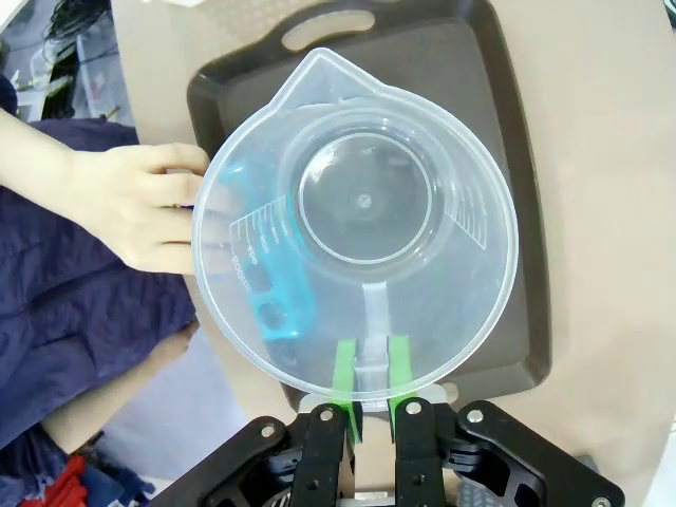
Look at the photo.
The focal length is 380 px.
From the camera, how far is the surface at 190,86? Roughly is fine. 31 centimeters
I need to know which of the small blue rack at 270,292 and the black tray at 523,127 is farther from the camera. the black tray
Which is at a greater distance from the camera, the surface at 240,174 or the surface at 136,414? the surface at 136,414
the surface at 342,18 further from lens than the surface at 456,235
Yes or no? yes
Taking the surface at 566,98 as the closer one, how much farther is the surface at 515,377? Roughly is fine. 8 centimeters
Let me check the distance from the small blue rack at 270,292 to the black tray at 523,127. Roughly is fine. 25 centimeters
